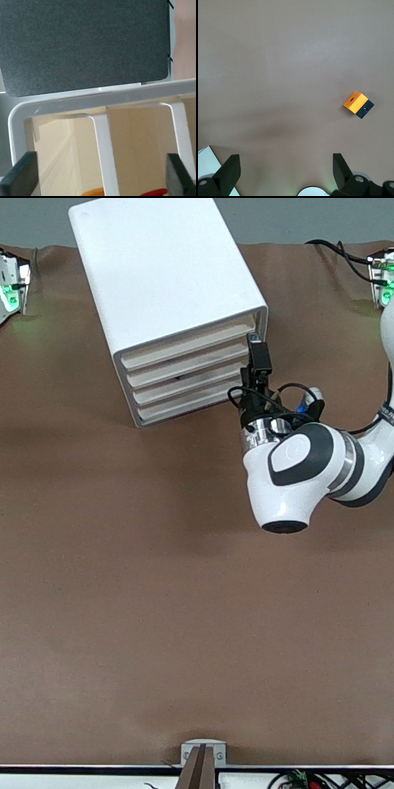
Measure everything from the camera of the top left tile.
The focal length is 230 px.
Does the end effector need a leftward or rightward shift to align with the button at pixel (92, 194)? left
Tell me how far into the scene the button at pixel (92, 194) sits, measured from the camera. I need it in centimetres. 26.0 cm
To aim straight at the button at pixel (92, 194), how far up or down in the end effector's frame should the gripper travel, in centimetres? down: 7.5 cm
